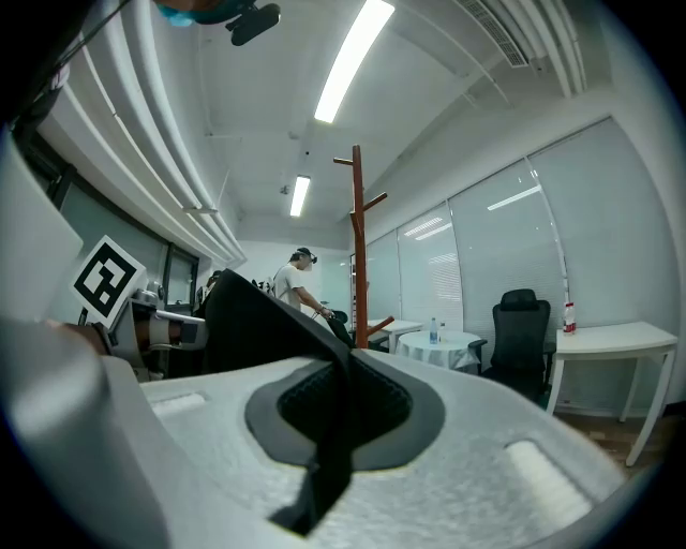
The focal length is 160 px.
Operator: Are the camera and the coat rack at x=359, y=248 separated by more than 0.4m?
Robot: yes
